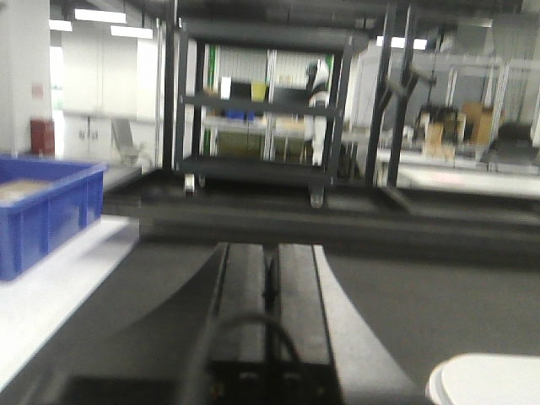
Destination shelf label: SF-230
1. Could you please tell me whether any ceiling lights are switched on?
Yes, they are on.
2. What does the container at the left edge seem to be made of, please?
Blue plastic
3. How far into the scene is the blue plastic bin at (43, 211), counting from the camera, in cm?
The camera is 83.2 centimeters from the blue plastic bin at (43, 211).
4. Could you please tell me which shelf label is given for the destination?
SF-230
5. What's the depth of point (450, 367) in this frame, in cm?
Approximately 33.4 centimeters.
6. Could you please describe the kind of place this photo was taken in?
It looks like an indoor workshop or lab with metal racks and workbenches.
